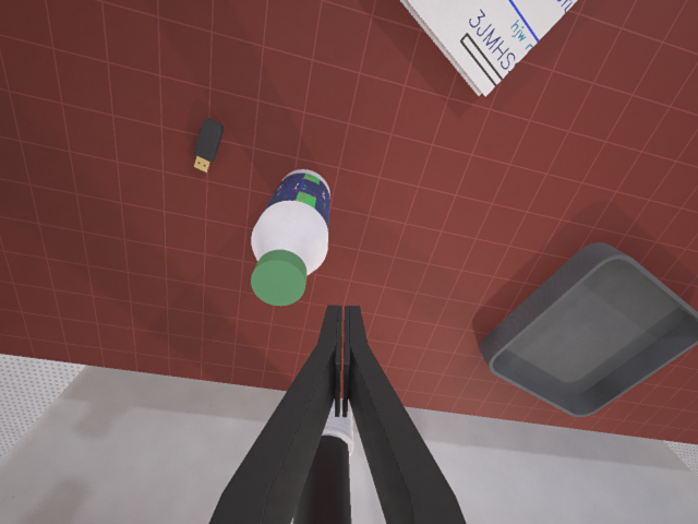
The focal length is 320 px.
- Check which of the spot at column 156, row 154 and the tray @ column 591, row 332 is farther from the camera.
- I'd go with the tray @ column 591, row 332.
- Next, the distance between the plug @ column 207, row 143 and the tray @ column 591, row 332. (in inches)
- That's roughly 20.1 in.
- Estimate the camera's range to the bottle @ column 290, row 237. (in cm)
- Its depth is about 19.5 cm.
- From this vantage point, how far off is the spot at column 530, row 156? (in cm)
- About 31.7 cm from the camera.
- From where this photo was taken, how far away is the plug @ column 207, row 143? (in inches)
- I'd say 11.5 in.
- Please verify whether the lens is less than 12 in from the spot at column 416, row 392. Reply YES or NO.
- NO
